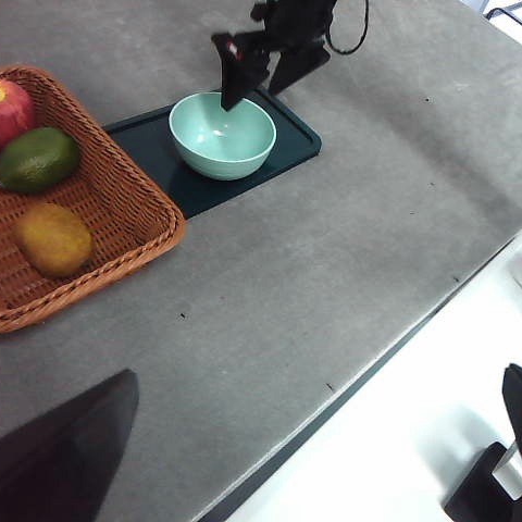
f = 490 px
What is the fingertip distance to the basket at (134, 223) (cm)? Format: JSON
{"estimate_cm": 42.5}

